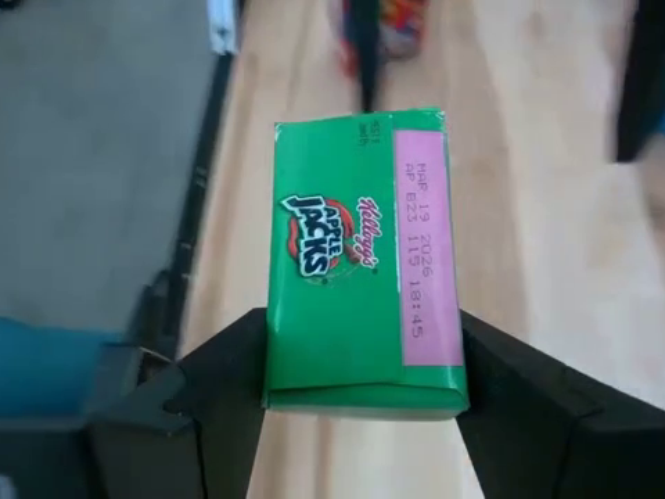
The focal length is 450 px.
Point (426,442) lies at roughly 11 in from the camera.
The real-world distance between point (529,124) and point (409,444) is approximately 10 in.
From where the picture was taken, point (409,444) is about 11 in away.
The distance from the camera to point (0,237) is 55 in.
